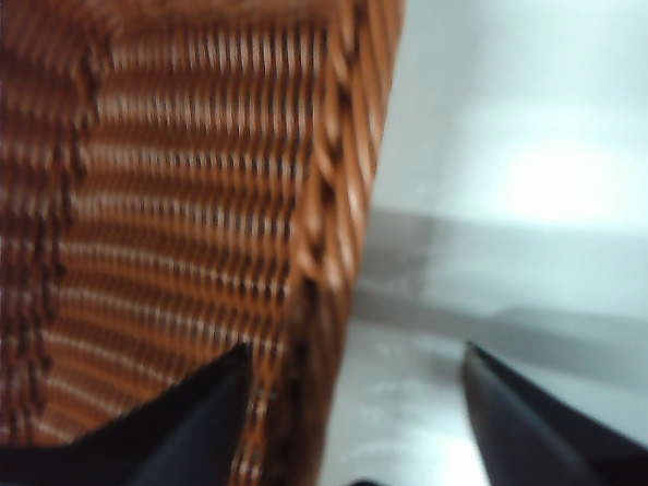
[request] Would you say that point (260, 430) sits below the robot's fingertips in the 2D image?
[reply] yes
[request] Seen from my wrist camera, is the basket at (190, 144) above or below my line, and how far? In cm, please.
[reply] up by 4.4
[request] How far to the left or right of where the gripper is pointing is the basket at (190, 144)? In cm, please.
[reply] left by 6.7
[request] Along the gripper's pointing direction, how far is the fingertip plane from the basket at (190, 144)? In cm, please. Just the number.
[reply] 9.4
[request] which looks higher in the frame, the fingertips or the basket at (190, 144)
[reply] the basket at (190, 144)
